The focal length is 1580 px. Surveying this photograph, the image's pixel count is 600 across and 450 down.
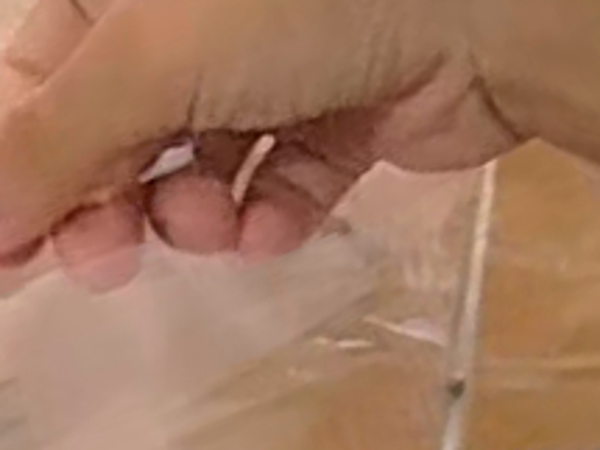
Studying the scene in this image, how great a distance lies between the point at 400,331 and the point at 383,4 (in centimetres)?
9.7

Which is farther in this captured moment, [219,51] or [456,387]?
[456,387]

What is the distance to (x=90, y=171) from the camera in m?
0.286

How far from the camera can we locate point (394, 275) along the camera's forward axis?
0.358 metres

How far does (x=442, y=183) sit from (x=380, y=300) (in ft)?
0.130

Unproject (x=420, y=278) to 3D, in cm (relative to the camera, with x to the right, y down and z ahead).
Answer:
(2.7, 1.2, 35.8)

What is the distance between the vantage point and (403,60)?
10.86 inches

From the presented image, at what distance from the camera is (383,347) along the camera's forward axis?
1.123ft

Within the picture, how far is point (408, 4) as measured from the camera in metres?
0.270

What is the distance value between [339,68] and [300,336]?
84 millimetres

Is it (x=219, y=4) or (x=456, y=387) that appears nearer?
(x=219, y=4)

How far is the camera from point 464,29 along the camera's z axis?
0.891 feet

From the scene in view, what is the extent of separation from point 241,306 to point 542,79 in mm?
99

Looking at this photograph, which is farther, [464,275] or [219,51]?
[464,275]

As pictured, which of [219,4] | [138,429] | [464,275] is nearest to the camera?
[219,4]

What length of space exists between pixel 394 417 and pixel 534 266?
0.054 m

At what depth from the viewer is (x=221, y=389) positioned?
33.2 cm

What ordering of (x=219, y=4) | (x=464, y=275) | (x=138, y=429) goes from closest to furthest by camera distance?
(x=219, y=4)
(x=138, y=429)
(x=464, y=275)

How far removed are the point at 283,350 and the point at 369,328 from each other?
0.020 meters

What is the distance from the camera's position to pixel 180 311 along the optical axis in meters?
0.344

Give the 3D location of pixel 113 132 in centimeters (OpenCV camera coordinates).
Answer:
(-3.4, -1.7, 28.3)

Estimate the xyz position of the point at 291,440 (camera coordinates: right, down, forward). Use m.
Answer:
(-0.002, 0.044, 0.326)

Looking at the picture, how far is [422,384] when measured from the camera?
337 millimetres
